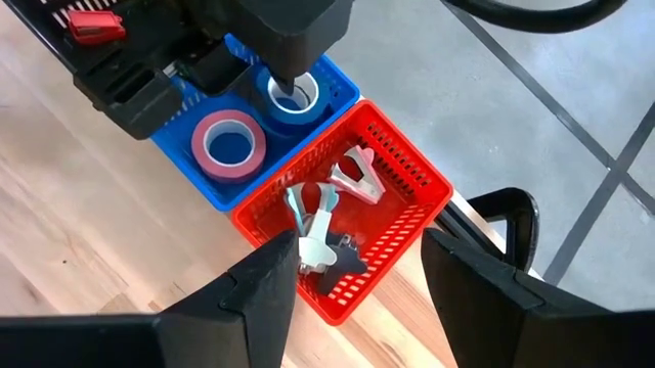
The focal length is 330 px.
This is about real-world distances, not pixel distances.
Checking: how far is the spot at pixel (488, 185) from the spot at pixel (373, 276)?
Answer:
122.0 cm.
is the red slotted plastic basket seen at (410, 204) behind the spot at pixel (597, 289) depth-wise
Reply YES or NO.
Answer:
NO.
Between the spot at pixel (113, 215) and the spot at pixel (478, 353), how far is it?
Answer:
28.7 cm.
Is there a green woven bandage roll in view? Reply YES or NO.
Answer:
NO.
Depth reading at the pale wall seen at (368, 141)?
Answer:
I can't see the pale wall here.
